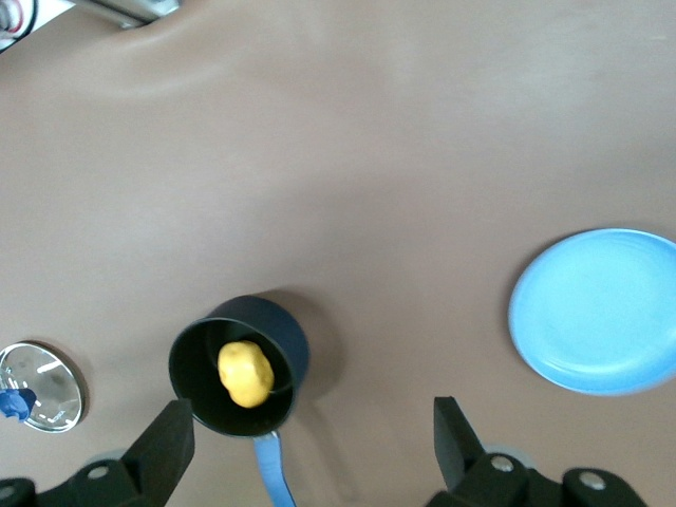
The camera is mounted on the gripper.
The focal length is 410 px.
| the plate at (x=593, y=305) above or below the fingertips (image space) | above |
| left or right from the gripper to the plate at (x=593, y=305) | right |
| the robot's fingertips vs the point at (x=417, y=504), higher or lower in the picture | higher |
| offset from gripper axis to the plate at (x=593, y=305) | 30.4 cm right and 3.3 cm down |
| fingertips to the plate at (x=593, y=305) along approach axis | 29.8 cm |
